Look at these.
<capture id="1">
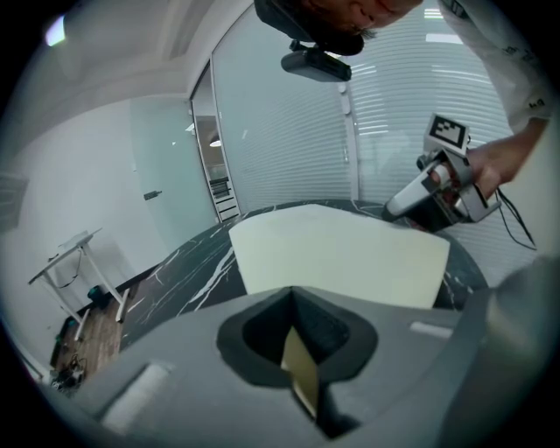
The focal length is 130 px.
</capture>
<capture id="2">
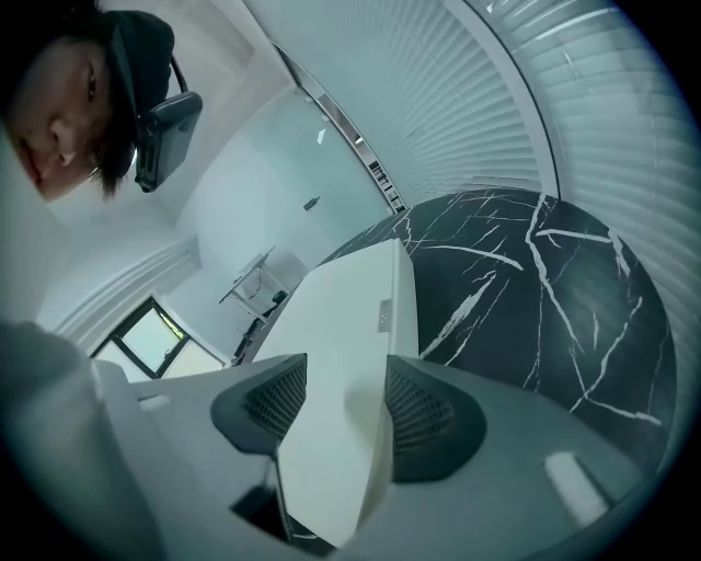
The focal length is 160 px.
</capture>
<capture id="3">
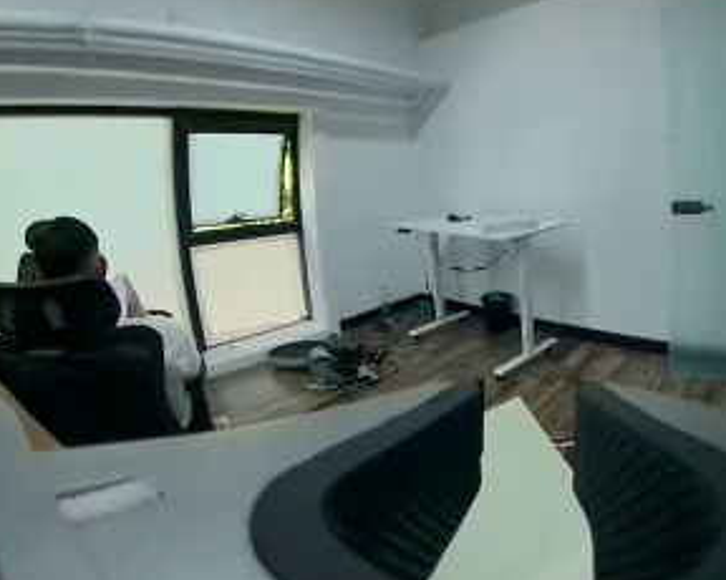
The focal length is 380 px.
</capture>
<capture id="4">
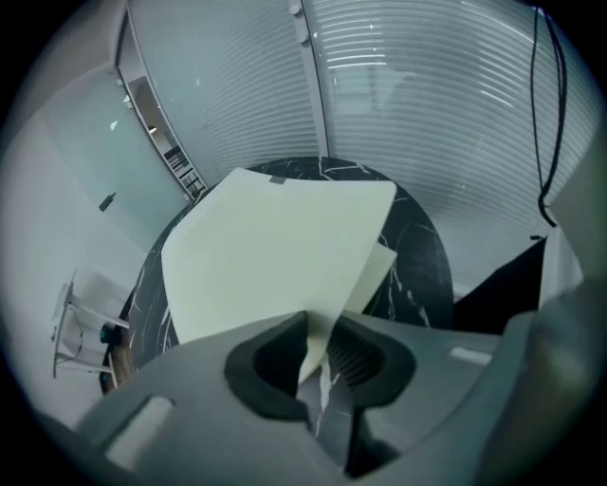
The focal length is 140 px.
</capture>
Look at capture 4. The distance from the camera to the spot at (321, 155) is 473 millimetres.
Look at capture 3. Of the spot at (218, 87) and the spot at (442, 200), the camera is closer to the spot at (218, 87).
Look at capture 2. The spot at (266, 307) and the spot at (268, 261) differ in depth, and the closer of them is the spot at (268, 261).
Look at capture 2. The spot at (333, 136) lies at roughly 1579 millimetres from the camera.
